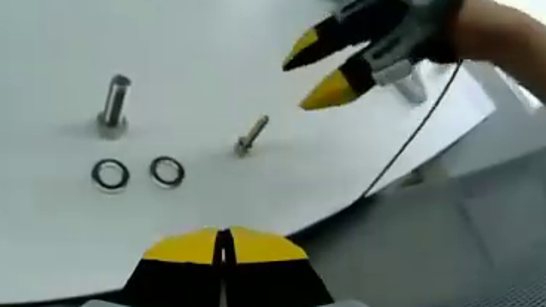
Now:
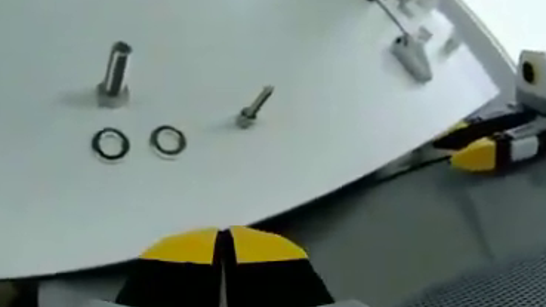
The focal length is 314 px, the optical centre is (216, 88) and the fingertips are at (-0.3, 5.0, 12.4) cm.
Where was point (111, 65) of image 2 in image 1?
[110, 97]
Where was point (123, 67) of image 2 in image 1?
[122, 99]
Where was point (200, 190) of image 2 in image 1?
[199, 218]
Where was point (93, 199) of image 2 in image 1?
[93, 228]
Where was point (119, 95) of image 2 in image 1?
[117, 126]
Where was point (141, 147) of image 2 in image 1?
[140, 177]
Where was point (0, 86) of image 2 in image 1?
[0, 115]
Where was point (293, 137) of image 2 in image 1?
[290, 164]
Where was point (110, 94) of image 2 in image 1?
[109, 124]
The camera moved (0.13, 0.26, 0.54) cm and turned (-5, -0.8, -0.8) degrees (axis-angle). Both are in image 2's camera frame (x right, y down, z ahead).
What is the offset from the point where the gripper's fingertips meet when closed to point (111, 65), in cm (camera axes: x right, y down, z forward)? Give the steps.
Match in image 1: (110, 97)
Lens distortion: small
Corrected for the turn = (110, 97) rotated by (5, 0.8, 0.8) degrees = (115, 68)
Shift in x = 115 - 111 = 4 px, too small to triangulate
Estimated depth ≈ 27.5 cm
Right of the camera ≈ -9.6 cm
Down from the camera ≈ -2.1 cm
Offset = (right, down, depth) - fingertips = (-9.6, -2.1, 27.5) - (-0.3, 5.0, 12.4) = (-9.3, -7.1, 15.1) cm
Between the fingers? no
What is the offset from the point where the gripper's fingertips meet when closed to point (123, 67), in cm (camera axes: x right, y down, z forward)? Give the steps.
Match in image 1: (122, 99)
Lens distortion: small
Corrected for the turn = (122, 99) rotated by (5, 0.8, 0.8) degrees = (127, 70)
Shift in x = 127 - 123 = 4 px, too small to triangulate
Estimated depth ≈ 27.7 cm
Right of the camera ≈ -8.5 cm
Down from the camera ≈ -2.0 cm
Offset = (right, down, depth) - fingertips = (-8.5, -2.0, 27.7) - (-0.3, 5.0, 12.4) = (-8.2, -7.0, 15.3) cm
Between the fingers? no
